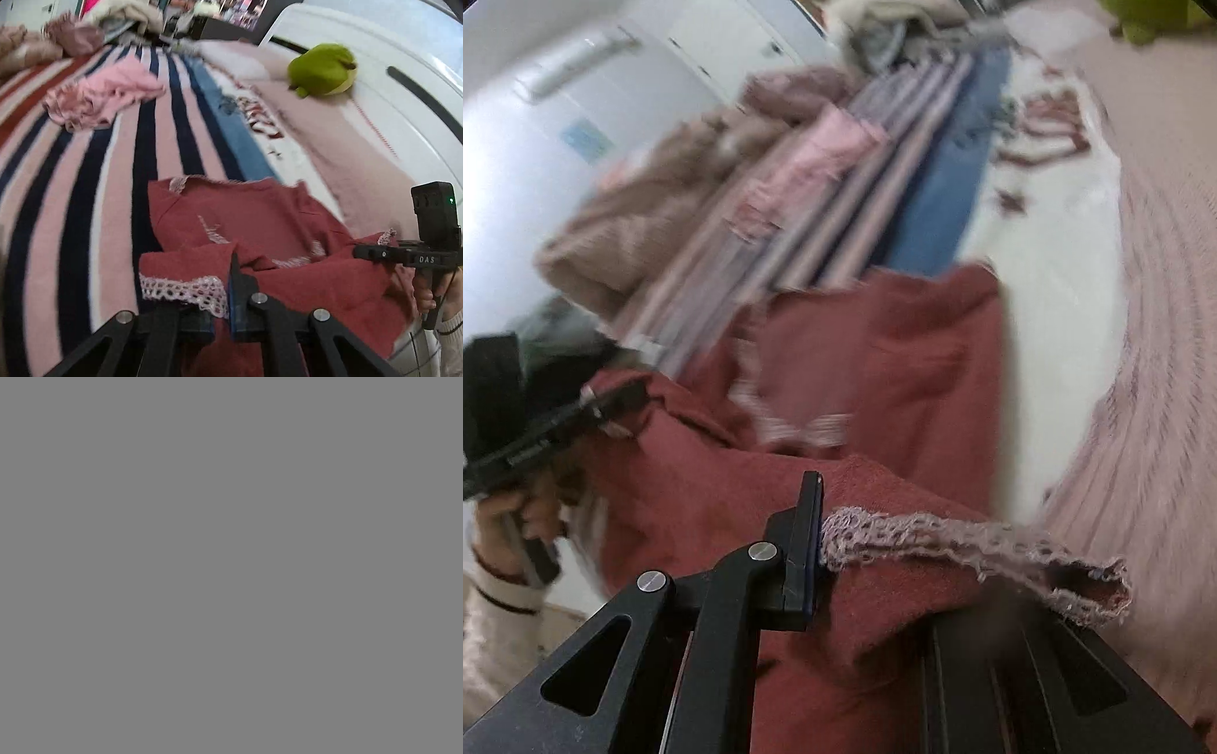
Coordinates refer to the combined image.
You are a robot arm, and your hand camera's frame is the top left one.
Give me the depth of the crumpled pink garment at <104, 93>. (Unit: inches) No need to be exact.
Approximately 12 in.
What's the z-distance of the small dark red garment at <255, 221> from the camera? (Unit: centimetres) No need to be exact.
Looks like 23 cm.
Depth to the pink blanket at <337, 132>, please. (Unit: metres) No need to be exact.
Approximately 0.44 m.
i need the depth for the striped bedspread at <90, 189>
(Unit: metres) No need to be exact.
The depth is 0.18 m.
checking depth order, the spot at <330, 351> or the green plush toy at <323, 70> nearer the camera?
Closer: the spot at <330, 351>
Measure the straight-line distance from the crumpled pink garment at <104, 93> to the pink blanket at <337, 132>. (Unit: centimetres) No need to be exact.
Looks like 53 cm.
